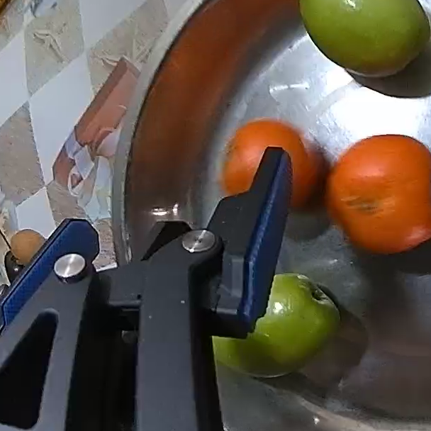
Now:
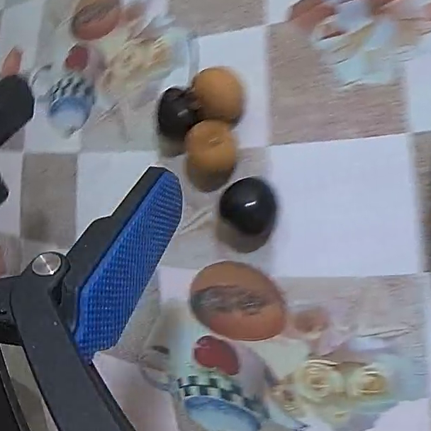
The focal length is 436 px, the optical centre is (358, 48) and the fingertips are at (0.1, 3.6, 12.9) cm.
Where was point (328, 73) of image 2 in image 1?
[84, 215]
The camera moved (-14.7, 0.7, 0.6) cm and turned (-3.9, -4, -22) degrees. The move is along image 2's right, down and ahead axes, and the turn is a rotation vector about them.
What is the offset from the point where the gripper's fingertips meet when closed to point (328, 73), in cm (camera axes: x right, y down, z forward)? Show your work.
Same point in image 1: (84, 215)
Lens distortion: too large to triangulate
Depth by eye ≈ 20.3 cm
Right of the camera = (x - centre x) * depth / focal length = (328 - 358) * 20.3 / 436 = -1.4 cm
Down from the camera = (y - centre y) * depth / focal length = (73 - 48) * 20.3 / 436 = 1.2 cm
Offset = (right, down, depth) - fingertips = (-1.4, 1.2, 20.3) - (0.1, 3.6, 12.9) = (-1.5, -2.4, 7.4) cm
Would the fingertips close on that exact spot? no
